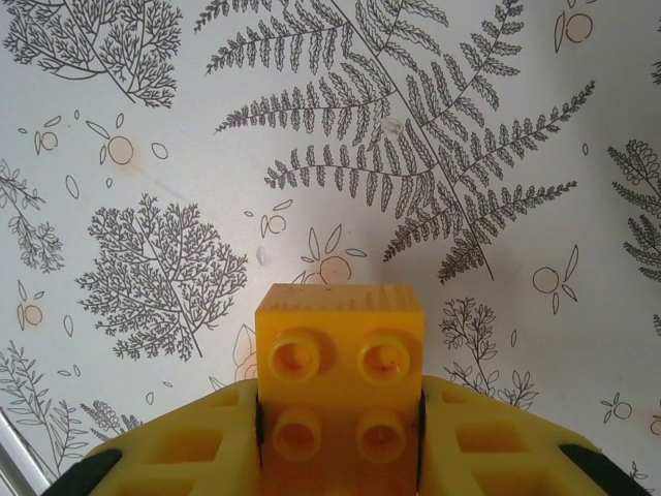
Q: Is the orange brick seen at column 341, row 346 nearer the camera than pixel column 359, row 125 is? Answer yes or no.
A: Yes.
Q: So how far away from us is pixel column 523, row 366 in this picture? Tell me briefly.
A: That's 13.3 cm.
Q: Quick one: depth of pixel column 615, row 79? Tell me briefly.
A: Roughly 11.4 cm from the viewpoint.
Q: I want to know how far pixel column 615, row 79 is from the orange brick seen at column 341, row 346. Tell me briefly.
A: About 10.9 cm.
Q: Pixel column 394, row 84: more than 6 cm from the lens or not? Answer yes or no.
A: Yes.
